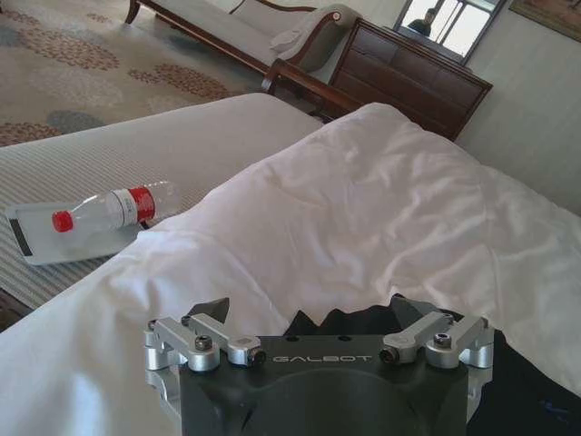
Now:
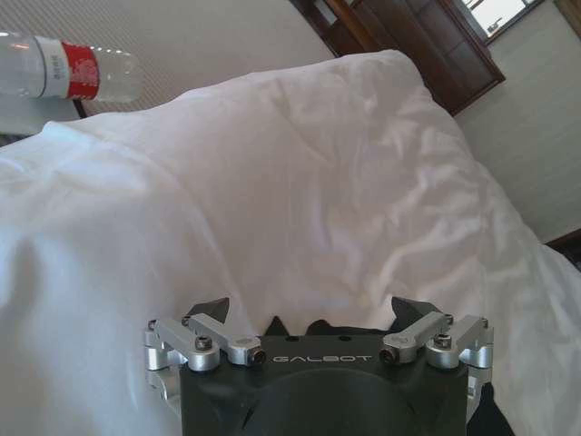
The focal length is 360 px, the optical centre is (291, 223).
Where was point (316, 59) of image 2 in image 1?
[310, 133]
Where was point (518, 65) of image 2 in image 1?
[502, 69]
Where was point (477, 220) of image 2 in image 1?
[483, 214]
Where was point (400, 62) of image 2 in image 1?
[379, 111]
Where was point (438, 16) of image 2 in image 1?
[409, 58]
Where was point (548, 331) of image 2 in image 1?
out of view
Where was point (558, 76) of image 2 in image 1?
[545, 64]
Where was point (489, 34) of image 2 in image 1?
[463, 54]
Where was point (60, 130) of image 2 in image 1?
[146, 234]
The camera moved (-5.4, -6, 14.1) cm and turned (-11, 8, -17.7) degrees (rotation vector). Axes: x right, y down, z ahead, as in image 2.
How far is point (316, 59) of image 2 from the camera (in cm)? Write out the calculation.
Match in image 1: (310, 133)
Lens distortion: small
With the camera's turn undone = (310, 133) rotated by (11, -8, 17.7) degrees = (299, 59)
Disparity in x = 299 - 316 = -17 px
Pixels from centre = 299 - 291 = 8 px
Depth = (focal length * move right - pixels from centre * move ahead) / disparity = (360 * (-5.4) - 8 * 14.1) / (-17) = (-1944 - 112.8) / (-17) = -2056.8 / (-17) = 121.0 cm
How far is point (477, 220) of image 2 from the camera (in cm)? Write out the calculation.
Match in image 1: (483, 214)
Lens distortion: small
With the camera's turn undone = (483, 214) rotated by (11, -8, 17.7) degrees = (429, 196)
Disparity in x = 429 - 477 = -48 px
Pixels from centre = 429 - 291 = 138 px
Depth = (focal length * move right - pixels from centre * move ahead) / disparity = (360 * (-5.4) - 138 * 14.1) / (-48) = (-1944 - 1945.8) / (-48) = -3889.8 / (-48) = 81.0 cm
